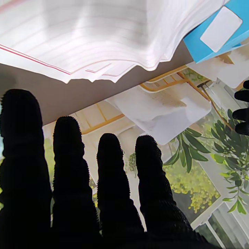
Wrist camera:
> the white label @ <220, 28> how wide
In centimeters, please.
4.2cm
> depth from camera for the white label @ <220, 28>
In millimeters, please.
323mm
